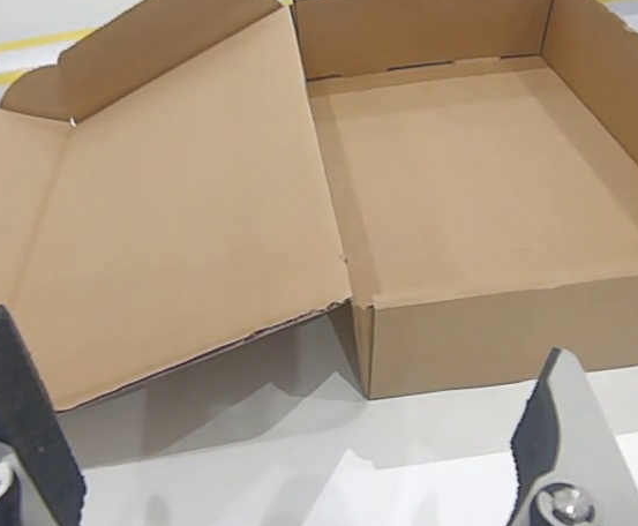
**Question:** Tell me the distance from the viewpoint to pixel column 442, row 219. In mm, please. Just the number.
**Answer:** 358

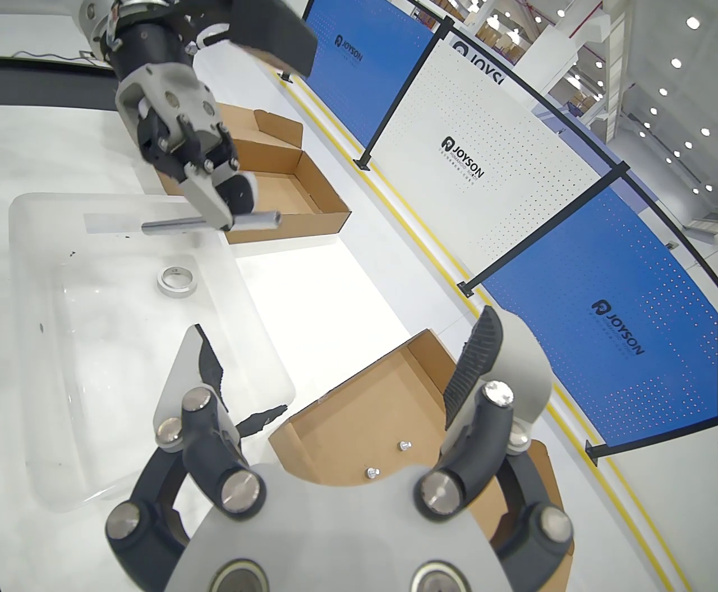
**Question:** Tell me the distance from the viewpoint to pixel column 180, row 500. In mm, please. Just the number.
**Answer:** 246

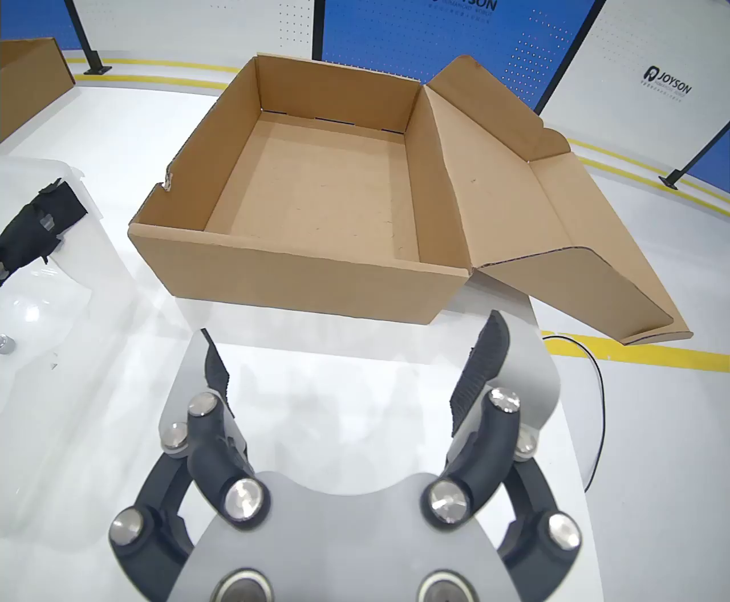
**Question:** Tell me the distance from the viewpoint to pixel column 114, row 222. In mm, please. Just the number.
**Answer:** 240

